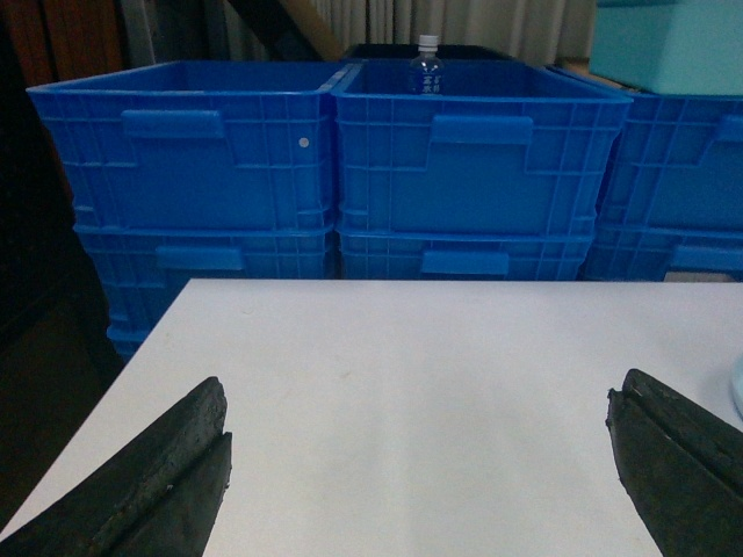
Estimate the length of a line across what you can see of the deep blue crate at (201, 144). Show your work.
True span ≈ 30.2 cm
Endpoints: (55, 143), (334, 146)
Apparent span = √((334 - 55)² + (146 - 143)²) = 279 px
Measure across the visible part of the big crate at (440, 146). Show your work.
True span ≈ 29.6 cm
Endpoints: (339, 145), (609, 150)
Apparent span = √((609 - 339)² + (150 - 145)²) = 270 px
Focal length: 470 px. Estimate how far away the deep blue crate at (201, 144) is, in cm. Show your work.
Distance from the camera = focal length · true span / apparent span = 470 · 30.2 / 279 = 50.9 cm
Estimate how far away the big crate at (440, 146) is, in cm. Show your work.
Distance from the camera = focal length · true span / apparent span = 470 · 29.6 / 270 = 51.5 cm
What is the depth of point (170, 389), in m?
0.41
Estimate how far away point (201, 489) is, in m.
0.09
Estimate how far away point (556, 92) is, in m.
0.68
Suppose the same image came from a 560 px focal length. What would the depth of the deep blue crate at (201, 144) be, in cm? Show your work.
Distance from the camera = focal length · true span / apparent span = 560 · 30.2 / 279 = 60.6 cm
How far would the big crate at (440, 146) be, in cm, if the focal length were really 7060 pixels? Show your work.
Distance from the camera = focal length · true span / apparent span = 7060 · 29.6 / 270 = 774.0 cm
